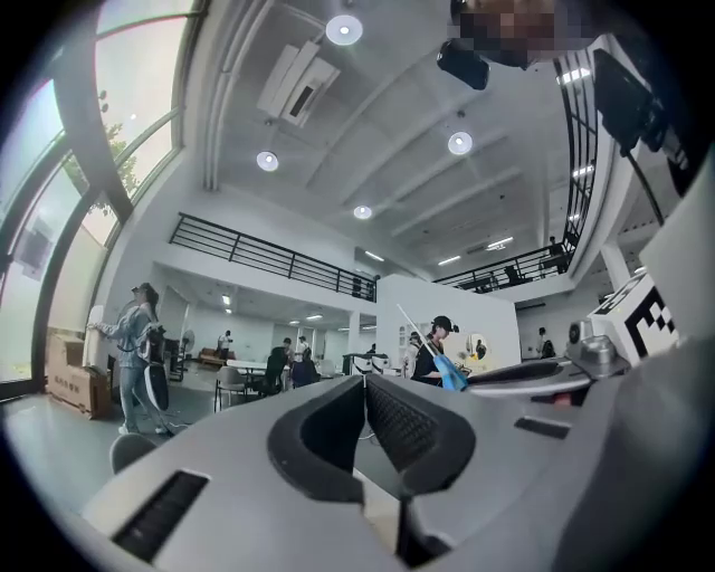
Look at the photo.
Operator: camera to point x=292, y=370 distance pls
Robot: 3.01 metres
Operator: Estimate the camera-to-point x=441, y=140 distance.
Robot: 3.03 metres
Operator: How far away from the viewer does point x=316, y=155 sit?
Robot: 3.63 metres
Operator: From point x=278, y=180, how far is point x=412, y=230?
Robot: 4.90 metres
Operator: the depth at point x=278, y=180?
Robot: 4.19 metres
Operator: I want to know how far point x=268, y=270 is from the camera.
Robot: 3.65 metres
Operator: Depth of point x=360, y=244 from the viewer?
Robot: 5.66 metres
